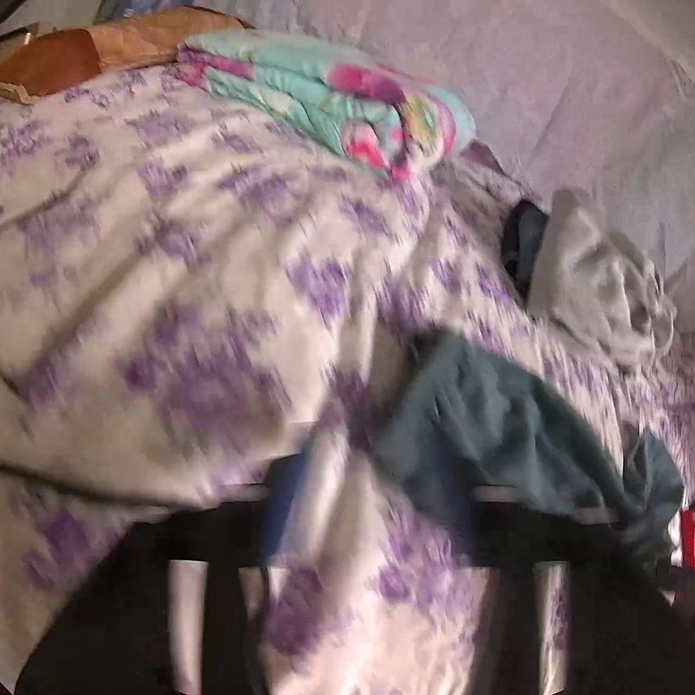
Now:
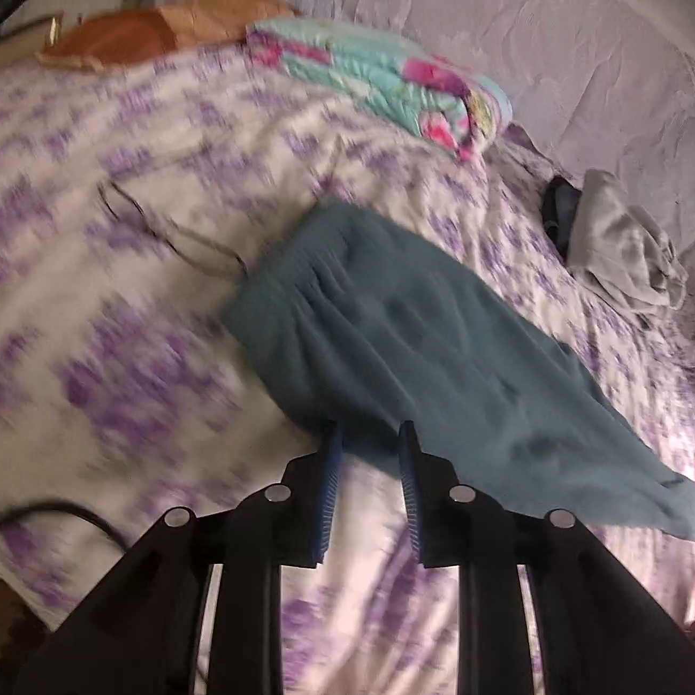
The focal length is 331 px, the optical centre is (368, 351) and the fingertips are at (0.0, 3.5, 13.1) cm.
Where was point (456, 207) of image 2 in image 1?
[356, 245]
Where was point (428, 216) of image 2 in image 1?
[291, 265]
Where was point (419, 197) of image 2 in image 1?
[289, 237]
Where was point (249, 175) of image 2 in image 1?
[73, 231]
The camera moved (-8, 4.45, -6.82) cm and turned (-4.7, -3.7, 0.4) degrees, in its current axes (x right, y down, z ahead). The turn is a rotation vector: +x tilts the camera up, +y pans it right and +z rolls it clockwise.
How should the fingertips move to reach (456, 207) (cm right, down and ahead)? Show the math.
Match in image 1: (356, 245)
Lens distortion: too large to triangulate
Depth by eye: about 29.2 cm
Right of the camera: about 8.6 cm
Down from the camera: about -14.0 cm
Offset = (right, down, depth) - fingertips = (8.6, -14.0, 29.2) - (0.0, 3.5, 13.1) = (8.6, -17.5, 16.1) cm
Between the fingers? no
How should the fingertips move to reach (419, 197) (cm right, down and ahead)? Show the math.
Match in image 1: (289, 237)
Lens distortion: too large to triangulate
Depth by eye: about 26.0 cm
Right of the camera: about 4.4 cm
Down from the camera: about -13.2 cm
Offset = (right, down, depth) - fingertips = (4.4, -13.2, 26.0) - (0.0, 3.5, 13.1) = (4.4, -16.7, 12.9) cm
Between the fingers? no
